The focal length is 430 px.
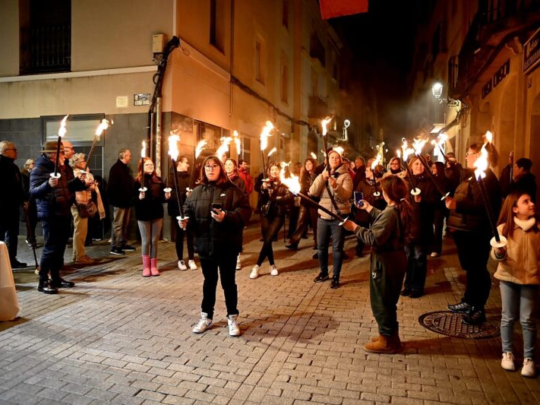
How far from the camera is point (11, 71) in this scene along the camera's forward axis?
40.2 ft

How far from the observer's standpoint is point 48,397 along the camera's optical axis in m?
3.61

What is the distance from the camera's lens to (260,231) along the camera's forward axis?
13654 mm

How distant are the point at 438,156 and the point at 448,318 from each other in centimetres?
1148

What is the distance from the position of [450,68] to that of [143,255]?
14.3m

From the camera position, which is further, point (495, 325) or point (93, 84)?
point (93, 84)

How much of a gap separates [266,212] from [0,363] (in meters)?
4.93

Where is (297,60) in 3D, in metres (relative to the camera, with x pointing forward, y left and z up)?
(24.34, -1.54, 7.99)

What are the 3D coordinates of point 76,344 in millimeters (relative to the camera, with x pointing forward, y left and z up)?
(4708, 2094, -1536)

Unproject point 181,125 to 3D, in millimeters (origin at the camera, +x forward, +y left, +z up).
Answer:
(11587, 2351, 2048)

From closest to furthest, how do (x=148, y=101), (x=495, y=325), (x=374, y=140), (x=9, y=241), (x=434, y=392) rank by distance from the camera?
(x=434, y=392) → (x=495, y=325) → (x=9, y=241) → (x=148, y=101) → (x=374, y=140)

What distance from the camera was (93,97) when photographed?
37.9 ft

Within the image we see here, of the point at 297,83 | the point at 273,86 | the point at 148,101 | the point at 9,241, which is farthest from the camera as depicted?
the point at 297,83

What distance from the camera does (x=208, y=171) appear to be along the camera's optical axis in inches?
200

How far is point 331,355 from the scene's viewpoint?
14.6 feet

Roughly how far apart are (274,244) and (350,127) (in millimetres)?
31646

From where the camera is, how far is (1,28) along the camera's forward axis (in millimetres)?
12281

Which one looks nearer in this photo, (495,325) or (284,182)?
(284,182)

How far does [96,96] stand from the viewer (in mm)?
11515

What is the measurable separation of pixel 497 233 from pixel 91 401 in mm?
3694

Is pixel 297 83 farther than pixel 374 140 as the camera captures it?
No

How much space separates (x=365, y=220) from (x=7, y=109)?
10.3m

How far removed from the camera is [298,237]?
10585 mm
